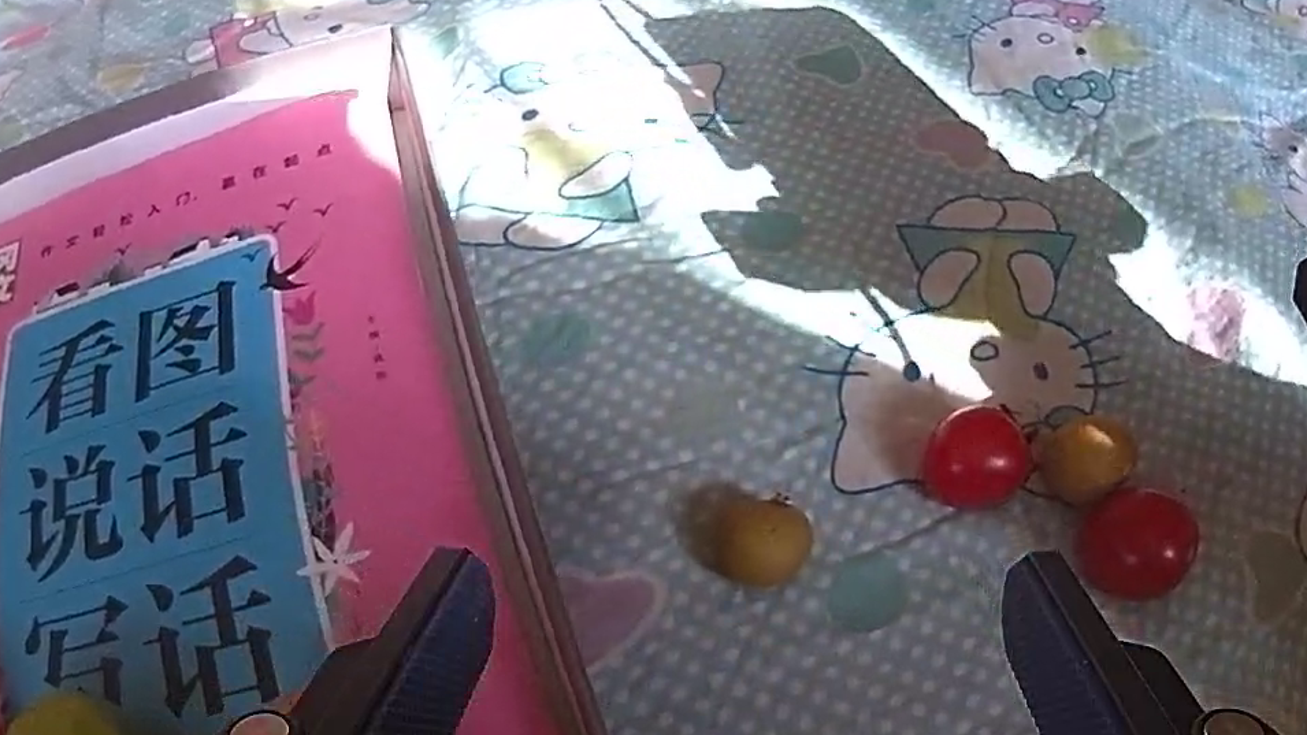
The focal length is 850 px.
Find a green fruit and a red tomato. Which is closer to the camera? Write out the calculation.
Green fruit: pixel (77, 727), depth ≈ 12.2 cm
Red tomato: pixel (975, 455), depth ≈ 21.2 cm
Depths: 12.2 < 21.2
Closer: green fruit
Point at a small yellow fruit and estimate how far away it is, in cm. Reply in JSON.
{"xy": [1088, 455], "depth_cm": 21.5}
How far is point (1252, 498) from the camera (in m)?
0.220
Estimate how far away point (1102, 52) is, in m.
0.353
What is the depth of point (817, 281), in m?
0.261
